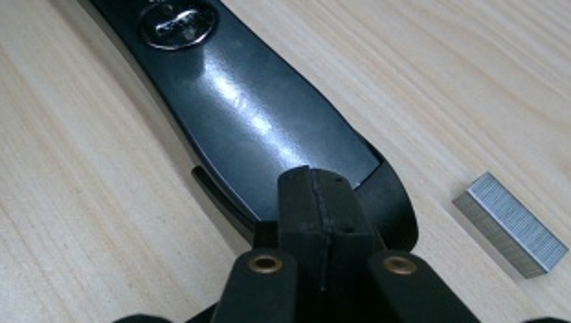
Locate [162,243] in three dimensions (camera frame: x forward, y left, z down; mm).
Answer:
(121, 38, 25)

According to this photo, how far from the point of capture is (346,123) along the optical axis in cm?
13.1

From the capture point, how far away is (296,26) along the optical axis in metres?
0.168

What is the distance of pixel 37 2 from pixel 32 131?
0.198 feet

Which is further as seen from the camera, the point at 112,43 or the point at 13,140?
the point at 112,43

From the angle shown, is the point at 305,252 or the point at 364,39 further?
the point at 364,39

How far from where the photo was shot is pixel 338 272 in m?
0.075

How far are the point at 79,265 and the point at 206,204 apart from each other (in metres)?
0.041

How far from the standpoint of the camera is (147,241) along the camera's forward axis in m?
0.121

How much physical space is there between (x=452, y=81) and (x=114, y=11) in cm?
13.2

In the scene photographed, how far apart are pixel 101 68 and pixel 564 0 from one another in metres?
0.212

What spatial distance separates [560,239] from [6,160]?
0.188 metres

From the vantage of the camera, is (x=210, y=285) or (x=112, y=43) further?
(x=112, y=43)

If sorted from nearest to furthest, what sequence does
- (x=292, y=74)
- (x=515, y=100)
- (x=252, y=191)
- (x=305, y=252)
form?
(x=305, y=252) < (x=252, y=191) < (x=292, y=74) < (x=515, y=100)

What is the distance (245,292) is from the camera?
62mm

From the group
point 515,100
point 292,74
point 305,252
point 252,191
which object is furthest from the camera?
point 515,100

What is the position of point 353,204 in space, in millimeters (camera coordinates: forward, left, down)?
(84, -14, 9)

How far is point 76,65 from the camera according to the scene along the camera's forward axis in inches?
5.78

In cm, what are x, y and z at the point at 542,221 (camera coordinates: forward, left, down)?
(14.1, -9.0, 2.1)

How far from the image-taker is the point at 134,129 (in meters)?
0.137

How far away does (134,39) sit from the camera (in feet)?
0.447

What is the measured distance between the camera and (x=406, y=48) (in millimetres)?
170

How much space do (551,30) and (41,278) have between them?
22.6cm
